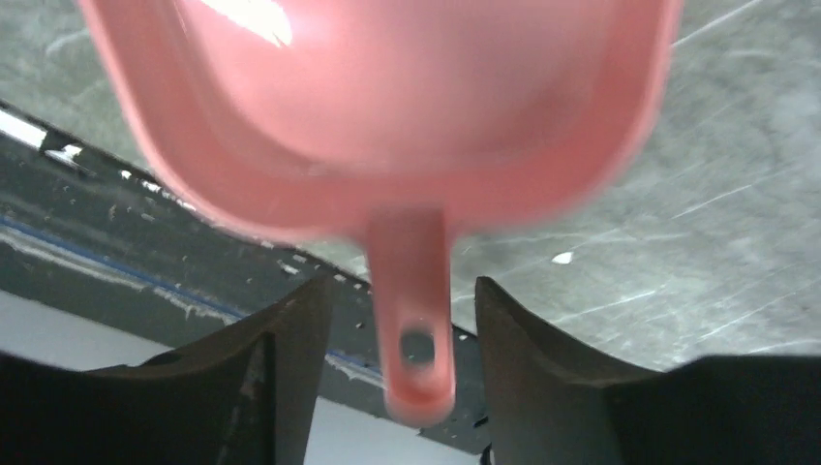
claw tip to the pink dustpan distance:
55 mm
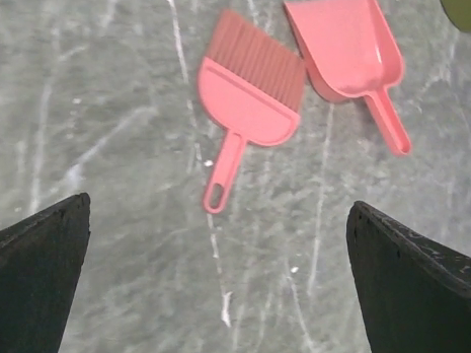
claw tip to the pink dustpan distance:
424 mm
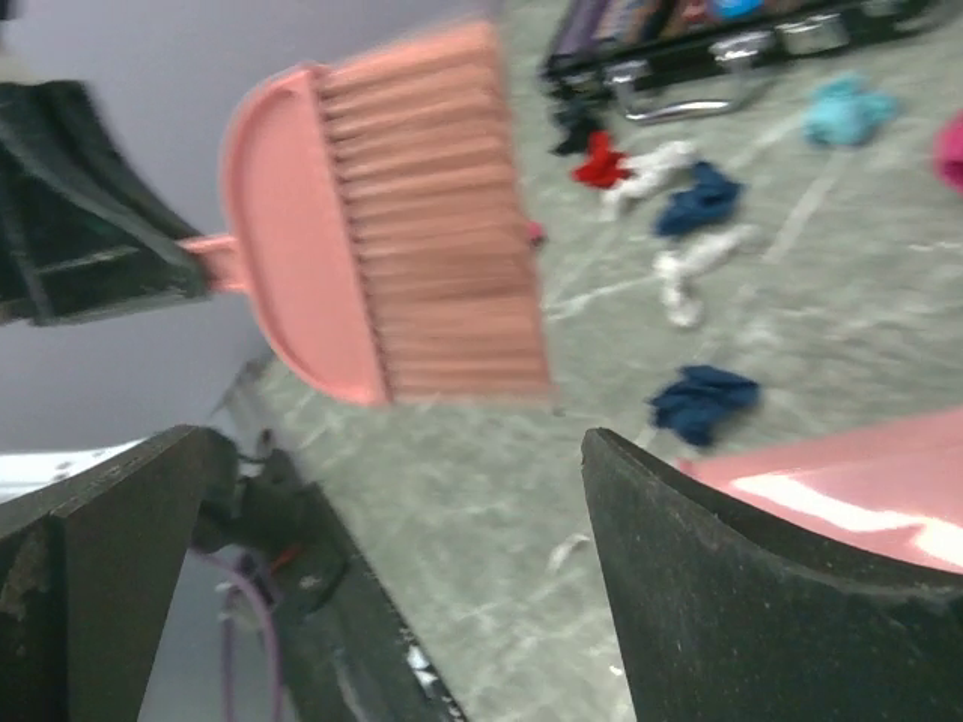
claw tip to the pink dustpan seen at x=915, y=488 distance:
268 mm
